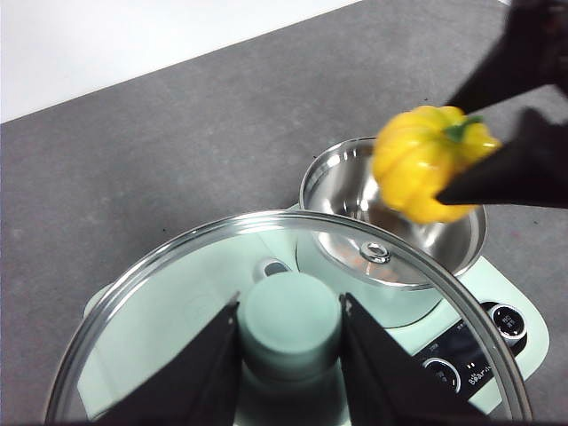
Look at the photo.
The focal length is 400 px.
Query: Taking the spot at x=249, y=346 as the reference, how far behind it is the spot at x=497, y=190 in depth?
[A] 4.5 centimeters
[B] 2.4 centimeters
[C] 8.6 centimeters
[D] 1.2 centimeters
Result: [C] 8.6 centimeters
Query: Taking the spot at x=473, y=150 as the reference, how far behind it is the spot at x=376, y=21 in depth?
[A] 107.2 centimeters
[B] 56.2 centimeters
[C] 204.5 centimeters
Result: [B] 56.2 centimeters
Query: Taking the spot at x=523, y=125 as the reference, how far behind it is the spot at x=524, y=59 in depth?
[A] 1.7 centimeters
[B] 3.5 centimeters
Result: [B] 3.5 centimeters
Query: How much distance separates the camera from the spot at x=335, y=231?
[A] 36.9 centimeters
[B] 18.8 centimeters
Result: [B] 18.8 centimeters
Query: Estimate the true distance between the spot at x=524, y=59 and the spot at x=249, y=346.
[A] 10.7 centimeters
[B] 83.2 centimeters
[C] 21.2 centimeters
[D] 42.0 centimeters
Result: [C] 21.2 centimeters
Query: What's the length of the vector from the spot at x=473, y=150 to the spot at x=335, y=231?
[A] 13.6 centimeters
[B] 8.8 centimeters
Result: [B] 8.8 centimeters
